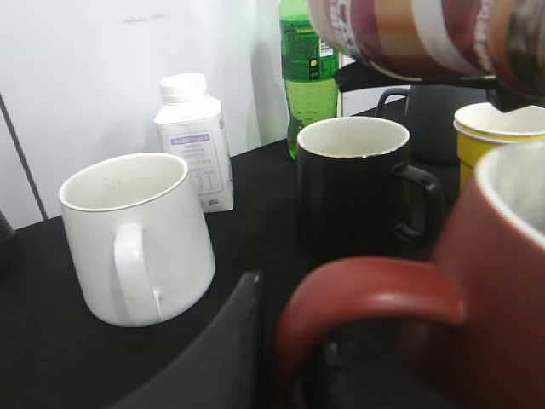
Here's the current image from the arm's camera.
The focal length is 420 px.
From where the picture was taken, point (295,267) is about 30 centimetres away.
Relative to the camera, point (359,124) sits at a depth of 33 centimetres.
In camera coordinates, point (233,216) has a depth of 37 centimetres.
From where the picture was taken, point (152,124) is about 44 centimetres away.
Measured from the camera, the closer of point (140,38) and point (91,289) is point (91,289).
